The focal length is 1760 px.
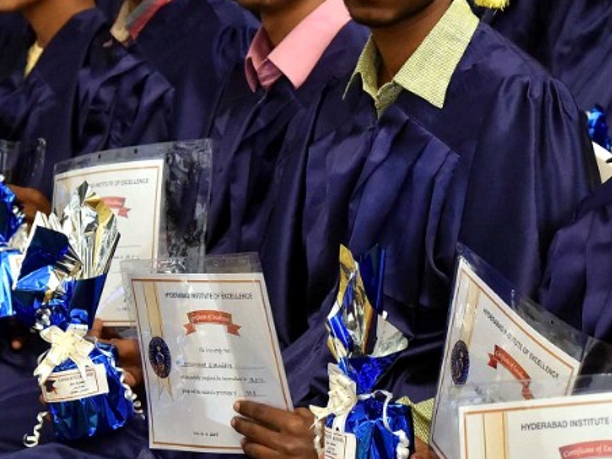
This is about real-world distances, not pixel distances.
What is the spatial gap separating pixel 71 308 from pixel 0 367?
0.65 m

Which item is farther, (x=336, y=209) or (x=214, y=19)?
(x=214, y=19)

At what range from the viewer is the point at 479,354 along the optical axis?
2562 millimetres

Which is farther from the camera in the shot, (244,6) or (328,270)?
(244,6)

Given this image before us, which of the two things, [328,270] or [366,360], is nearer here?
[366,360]

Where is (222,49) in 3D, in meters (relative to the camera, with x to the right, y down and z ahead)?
(-0.19, -0.42, 4.10)

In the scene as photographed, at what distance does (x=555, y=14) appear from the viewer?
16.8 feet

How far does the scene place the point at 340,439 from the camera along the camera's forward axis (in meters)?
2.84

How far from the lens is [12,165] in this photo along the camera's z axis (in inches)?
155

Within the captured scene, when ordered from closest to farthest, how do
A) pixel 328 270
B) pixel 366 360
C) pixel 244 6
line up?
pixel 366 360 → pixel 328 270 → pixel 244 6

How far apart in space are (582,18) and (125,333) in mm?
1985

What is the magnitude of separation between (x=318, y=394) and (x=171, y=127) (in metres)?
1.08

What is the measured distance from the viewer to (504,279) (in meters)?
2.65

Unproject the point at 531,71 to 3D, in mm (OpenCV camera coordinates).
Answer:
(403, -283, 3130)

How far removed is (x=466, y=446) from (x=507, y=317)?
0.81 feet

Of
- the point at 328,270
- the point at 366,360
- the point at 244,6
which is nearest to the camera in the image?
the point at 366,360

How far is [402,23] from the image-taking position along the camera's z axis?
325 cm

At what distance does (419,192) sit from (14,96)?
1.66m

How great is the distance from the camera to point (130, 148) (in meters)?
3.49

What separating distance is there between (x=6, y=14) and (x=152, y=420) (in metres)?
2.02

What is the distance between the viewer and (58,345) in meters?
3.28

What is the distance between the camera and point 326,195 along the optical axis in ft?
10.7

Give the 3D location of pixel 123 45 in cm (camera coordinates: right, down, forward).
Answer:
(-43, -44, 421)
